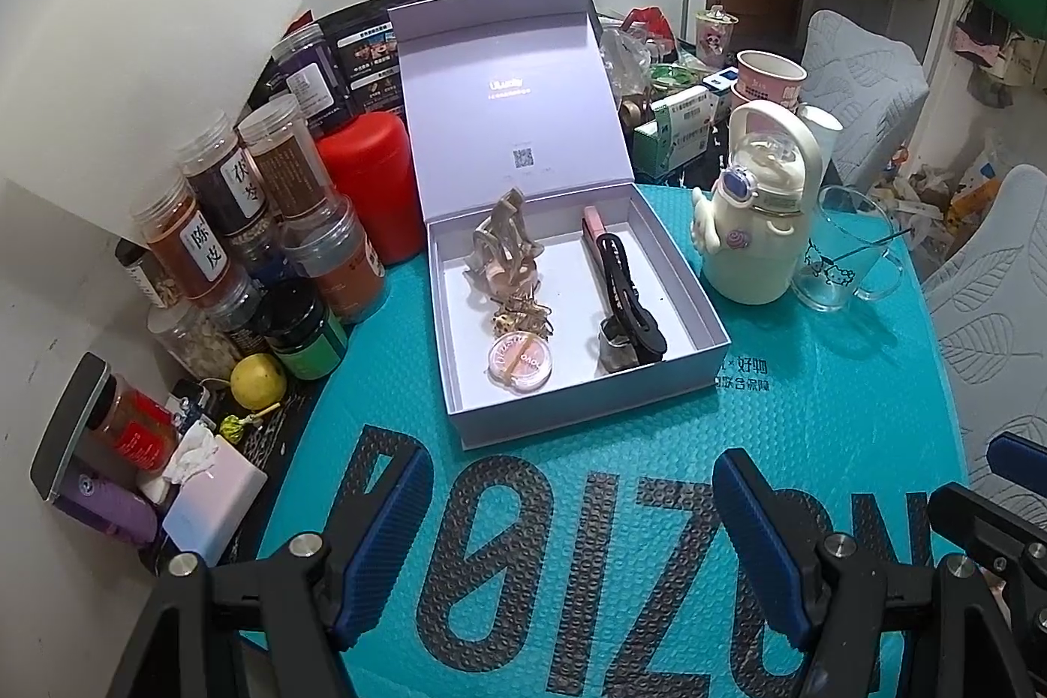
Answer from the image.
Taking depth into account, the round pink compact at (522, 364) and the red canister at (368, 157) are 24.7 centimetres apart.
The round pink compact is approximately 5.7 centimetres in width.
